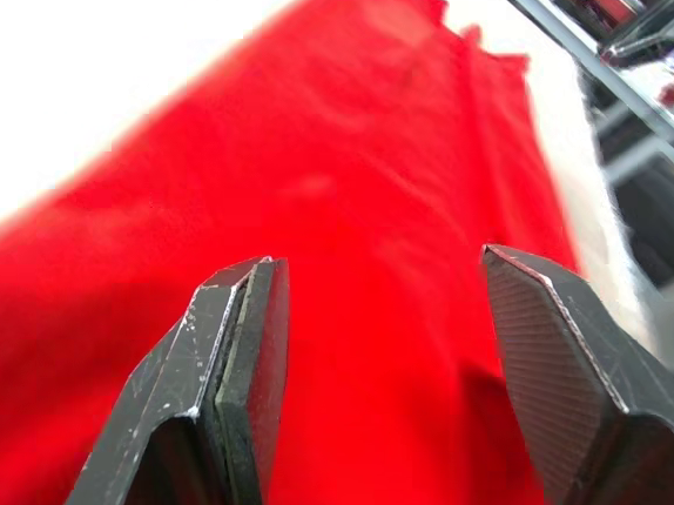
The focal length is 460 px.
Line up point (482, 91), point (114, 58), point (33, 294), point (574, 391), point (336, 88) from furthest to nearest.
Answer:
point (482, 91) → point (336, 88) → point (114, 58) → point (33, 294) → point (574, 391)

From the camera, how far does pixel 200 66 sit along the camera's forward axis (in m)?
0.163

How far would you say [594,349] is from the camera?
0.200 ft

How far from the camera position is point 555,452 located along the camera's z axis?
66mm

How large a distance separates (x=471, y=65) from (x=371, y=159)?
176 millimetres

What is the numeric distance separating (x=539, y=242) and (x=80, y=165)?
0.656ft

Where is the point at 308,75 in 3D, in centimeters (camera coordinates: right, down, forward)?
(-1.2, -7.7, 20.1)

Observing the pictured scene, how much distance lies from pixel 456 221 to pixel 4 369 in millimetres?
165

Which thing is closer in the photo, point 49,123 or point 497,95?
point 49,123

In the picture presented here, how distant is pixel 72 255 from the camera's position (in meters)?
0.099

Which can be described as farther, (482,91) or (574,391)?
(482,91)

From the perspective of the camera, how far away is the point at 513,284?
8.0 centimetres

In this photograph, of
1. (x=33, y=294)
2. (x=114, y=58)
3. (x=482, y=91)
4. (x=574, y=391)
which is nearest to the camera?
(x=574, y=391)

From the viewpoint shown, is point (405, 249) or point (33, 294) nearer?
point (33, 294)

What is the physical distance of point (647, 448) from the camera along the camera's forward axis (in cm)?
5.5

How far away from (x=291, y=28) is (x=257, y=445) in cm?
20.4

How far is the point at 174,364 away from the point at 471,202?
186 mm

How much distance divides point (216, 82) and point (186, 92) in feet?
0.051

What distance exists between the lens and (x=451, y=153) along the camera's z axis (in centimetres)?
23.7

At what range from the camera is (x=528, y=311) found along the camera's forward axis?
0.074 metres

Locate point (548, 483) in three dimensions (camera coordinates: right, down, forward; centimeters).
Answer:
(3.2, 3.4, 6.9)

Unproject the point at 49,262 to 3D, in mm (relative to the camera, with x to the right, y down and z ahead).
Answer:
(-60, 2, 96)

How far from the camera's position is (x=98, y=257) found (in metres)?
0.102
